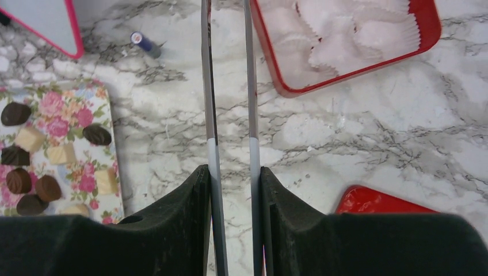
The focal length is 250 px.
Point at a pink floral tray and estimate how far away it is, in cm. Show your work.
Position in the image: (70, 104)
Edges: (52, 83), (67, 205)
Apparent span = √((67 - 52)² + (205 - 83)²) = 123 px
Real span ≈ 16.8 cm
Depth = focal length · real span / apparent span = 250 · 16.8 / 123 = 34.1 cm
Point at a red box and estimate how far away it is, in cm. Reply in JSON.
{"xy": [429, 35], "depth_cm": 28.0}
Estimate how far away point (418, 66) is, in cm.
32.6
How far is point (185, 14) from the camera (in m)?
0.33
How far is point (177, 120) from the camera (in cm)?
33.8
